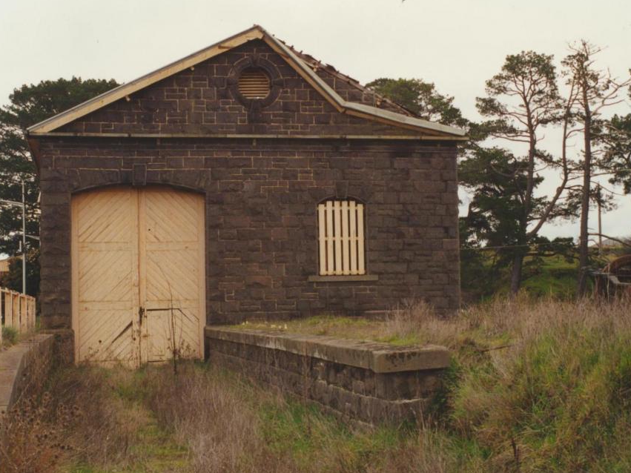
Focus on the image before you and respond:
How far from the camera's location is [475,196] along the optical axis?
129ft

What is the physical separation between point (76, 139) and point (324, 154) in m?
4.79

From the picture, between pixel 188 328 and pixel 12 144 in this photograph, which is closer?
pixel 188 328

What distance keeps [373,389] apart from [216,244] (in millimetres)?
9314

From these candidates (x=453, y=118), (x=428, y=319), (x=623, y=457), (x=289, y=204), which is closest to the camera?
(x=623, y=457)

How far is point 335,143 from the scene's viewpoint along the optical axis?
17681mm

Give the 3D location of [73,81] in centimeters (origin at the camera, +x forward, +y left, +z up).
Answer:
(4954, 1337, 855)

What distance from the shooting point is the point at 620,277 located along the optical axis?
20.7 metres

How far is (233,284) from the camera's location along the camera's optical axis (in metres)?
17.3

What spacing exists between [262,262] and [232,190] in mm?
1533

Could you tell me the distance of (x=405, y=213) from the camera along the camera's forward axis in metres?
17.8

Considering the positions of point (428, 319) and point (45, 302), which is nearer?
point (428, 319)

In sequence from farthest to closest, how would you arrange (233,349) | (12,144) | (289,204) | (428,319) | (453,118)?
(12,144)
(453,118)
(289,204)
(233,349)
(428,319)

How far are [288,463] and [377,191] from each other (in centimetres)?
1074

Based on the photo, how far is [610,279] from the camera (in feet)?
63.3

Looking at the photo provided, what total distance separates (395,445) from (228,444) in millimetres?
1677

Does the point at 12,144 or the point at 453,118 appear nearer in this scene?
the point at 453,118

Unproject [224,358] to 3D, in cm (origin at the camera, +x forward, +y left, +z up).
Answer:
(1557, 159, -213)

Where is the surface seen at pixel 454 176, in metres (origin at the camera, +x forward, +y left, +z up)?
(18.01, -2.83, 1.21)

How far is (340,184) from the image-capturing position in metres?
17.6

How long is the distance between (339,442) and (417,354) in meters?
1.08

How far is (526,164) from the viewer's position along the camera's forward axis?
40.0 metres

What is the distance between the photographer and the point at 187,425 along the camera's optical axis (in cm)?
975
